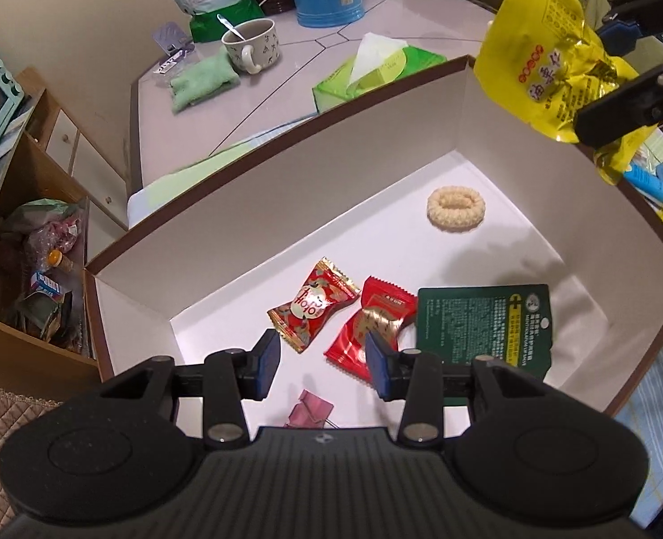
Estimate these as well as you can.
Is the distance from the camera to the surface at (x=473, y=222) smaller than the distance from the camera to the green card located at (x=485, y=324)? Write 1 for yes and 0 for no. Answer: 0
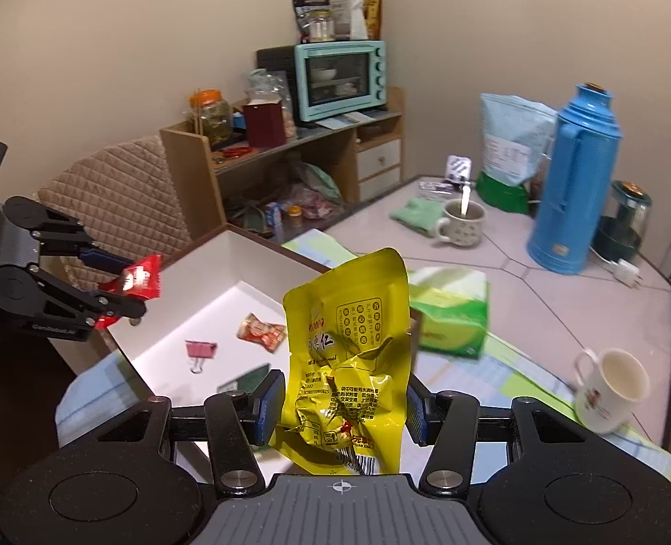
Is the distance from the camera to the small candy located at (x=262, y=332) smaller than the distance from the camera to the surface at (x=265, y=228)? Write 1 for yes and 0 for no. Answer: 1
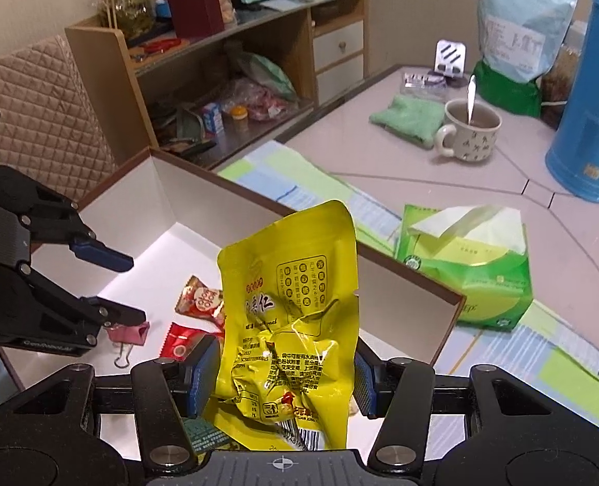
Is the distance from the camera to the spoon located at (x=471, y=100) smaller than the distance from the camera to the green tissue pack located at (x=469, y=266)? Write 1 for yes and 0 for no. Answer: 0
